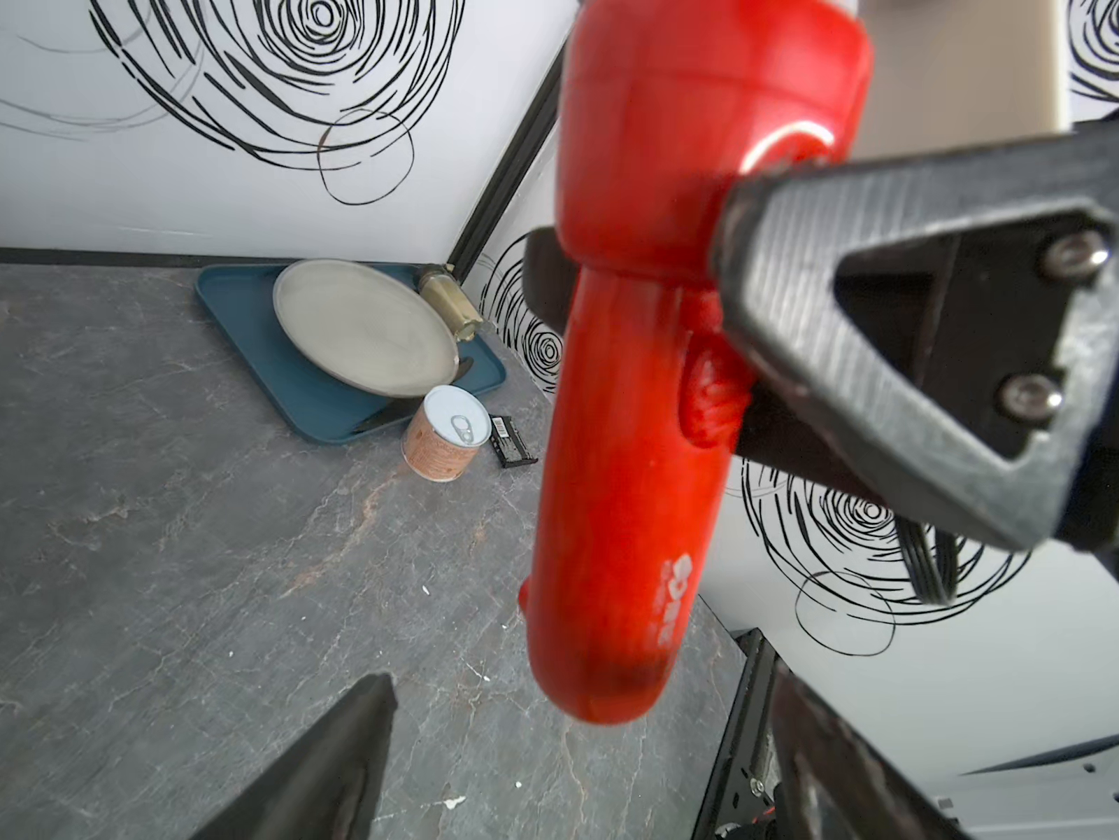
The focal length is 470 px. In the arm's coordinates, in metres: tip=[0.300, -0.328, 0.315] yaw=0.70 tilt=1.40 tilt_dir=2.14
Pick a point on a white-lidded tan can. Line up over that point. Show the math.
White-lidded tan can: at (450, 424)
Spot straight below the gripper: (583, 690)
Gap right in the picture ≈ 0.010 m (measured parallel to the ground, though from here the point appears left of the landing spot)
Gap up in the picture ≈ 0.327 m
Picture right, in the arm's axes = (cos(yaw), sin(yaw)) = (cos(0.70), sin(0.70)) = (0.765, 0.644)
Picture up, in the arm's axes = (-sin(yaw), cos(yaw)) = (-0.644, 0.765)
Move = gap right × picture right + gap up × picture up = 0.010 × (0.765, 0.644) + 0.327 × (-0.644, 0.765) = (-0.203, 0.257) m
Target = tip + move = (0.300, -0.328) + (-0.203, 0.257) = (0.097, -0.071) m
Length of the move = √((-0.203)² + 0.257²) = 0.328 m
Lined up before moving (within 0.02 m)? 0.328 ≥ 0.02, so no
